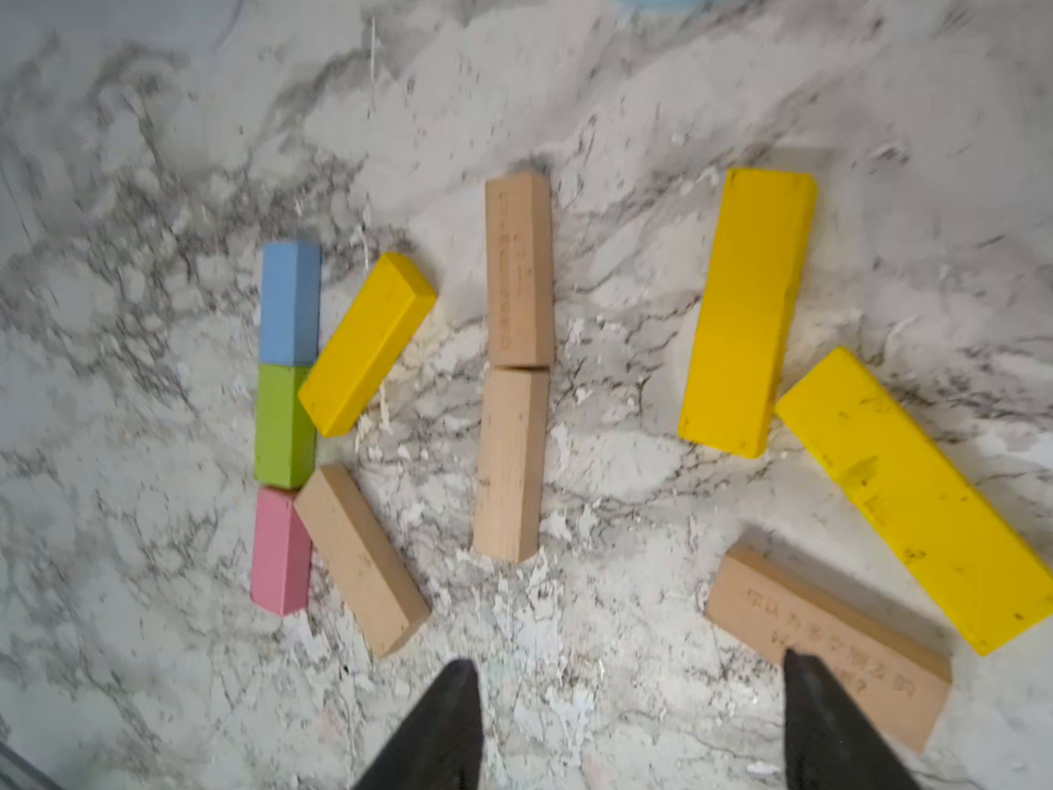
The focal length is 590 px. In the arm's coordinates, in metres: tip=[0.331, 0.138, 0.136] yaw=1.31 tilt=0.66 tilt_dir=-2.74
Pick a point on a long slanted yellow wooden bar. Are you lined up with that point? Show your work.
Long slanted yellow wooden bar: pixel (919, 498)
Where the gripper would land if lowered vertically: (776, 527)
Error right in the image ~ 0.046 m
Error up in the image ~ 0.015 m
Image right, in the arm's axes = (cos(yaw), sin(yaw)) = (cos(1.31), sin(1.31)) = (0.258, 0.966)
Image up, in the arm's axes = (-sin(yaw), cos(yaw)) = (-0.966, 0.258)
Move = error right * image right + error up * image up = 0.046 * (0.258, 0.966) + 0.015 * (-0.966, 0.258) = (-0.003, 0.048) m
Goal = tip + move = (0.331, 0.138) + (-0.003, 0.048) = (0.328, 0.186) m
Length of the move = sqrt((-0.003)**2 + 0.048**2) = 0.048 m
Lined up (within 0.02 m)? 0.048 >= 0.02, so no
